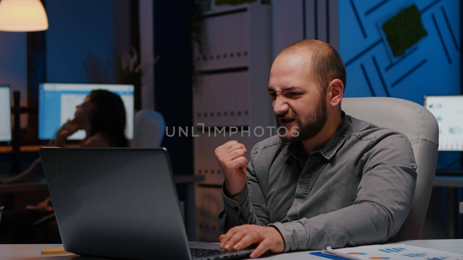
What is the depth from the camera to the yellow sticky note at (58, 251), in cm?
265.0
